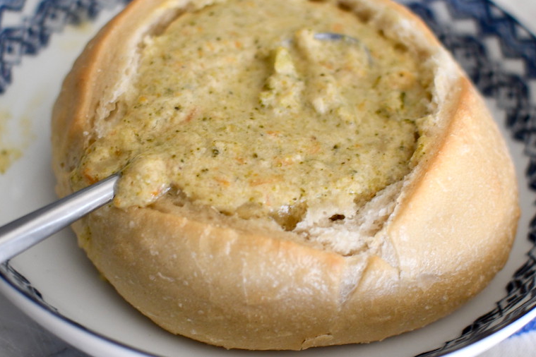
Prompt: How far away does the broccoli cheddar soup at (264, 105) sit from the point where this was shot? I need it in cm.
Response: about 30.2 centimeters

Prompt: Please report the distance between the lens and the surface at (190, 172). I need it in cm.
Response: about 28.1 centimeters

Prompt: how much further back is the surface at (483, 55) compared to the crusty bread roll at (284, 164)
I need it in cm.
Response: about 10.4 centimeters

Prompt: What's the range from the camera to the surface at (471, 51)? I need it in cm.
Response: about 39.2 centimeters

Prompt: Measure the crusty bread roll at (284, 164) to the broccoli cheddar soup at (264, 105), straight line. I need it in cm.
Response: about 2.5 centimeters

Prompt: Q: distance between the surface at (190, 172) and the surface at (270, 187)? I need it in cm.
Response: about 2.3 centimeters

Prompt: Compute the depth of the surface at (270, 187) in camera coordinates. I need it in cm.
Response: about 28.0 centimeters

